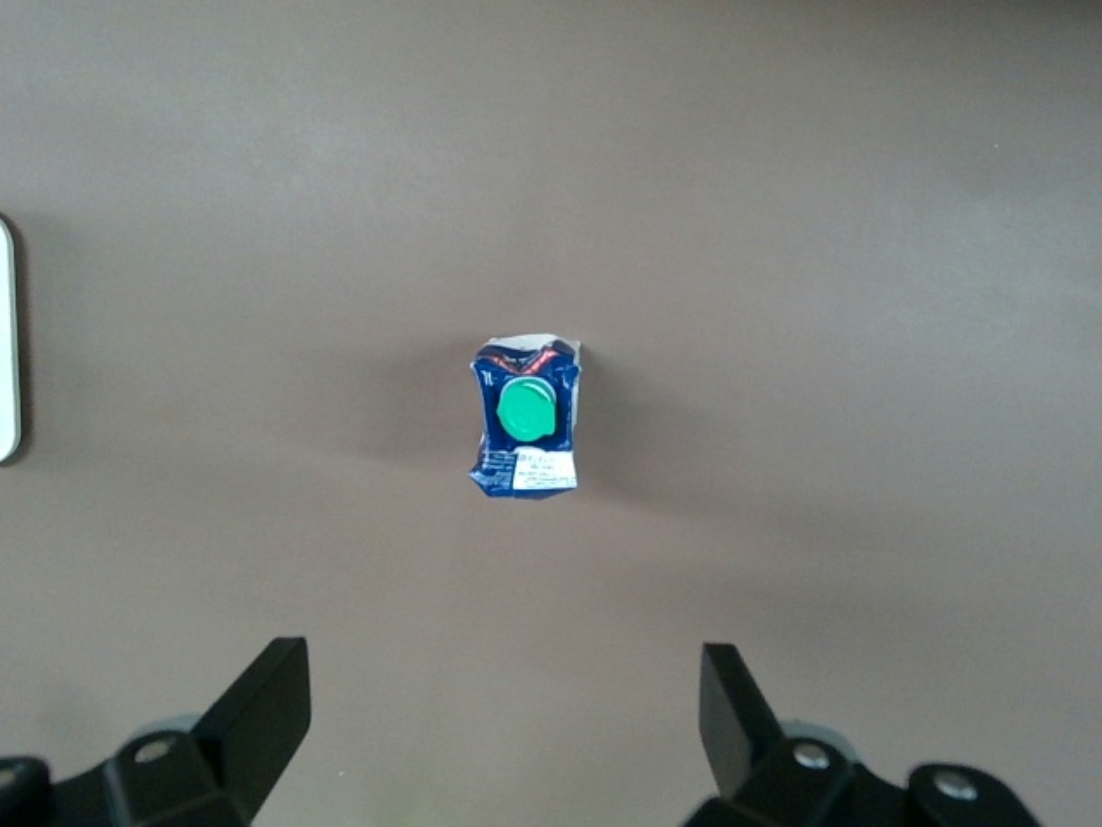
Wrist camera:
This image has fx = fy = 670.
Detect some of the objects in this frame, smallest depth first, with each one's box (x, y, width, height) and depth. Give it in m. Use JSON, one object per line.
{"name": "blue carton with green cap", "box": [470, 334, 112, 166], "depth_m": 0.357}
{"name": "white plastic object", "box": [0, 221, 21, 241], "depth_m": 0.549}

